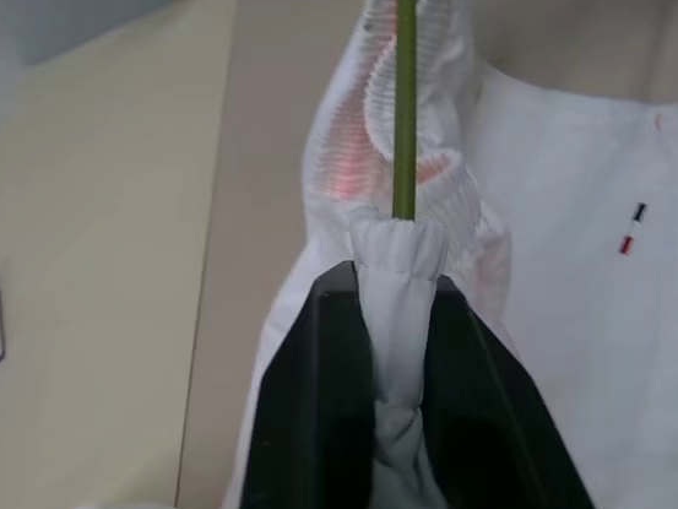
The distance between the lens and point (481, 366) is 6 centimetres.
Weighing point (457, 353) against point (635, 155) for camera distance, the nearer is point (457, 353).
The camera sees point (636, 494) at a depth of 19 centimetres.
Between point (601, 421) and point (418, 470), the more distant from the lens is point (601, 421).
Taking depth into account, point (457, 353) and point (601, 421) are 18 centimetres apart.
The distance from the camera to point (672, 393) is 20 centimetres.
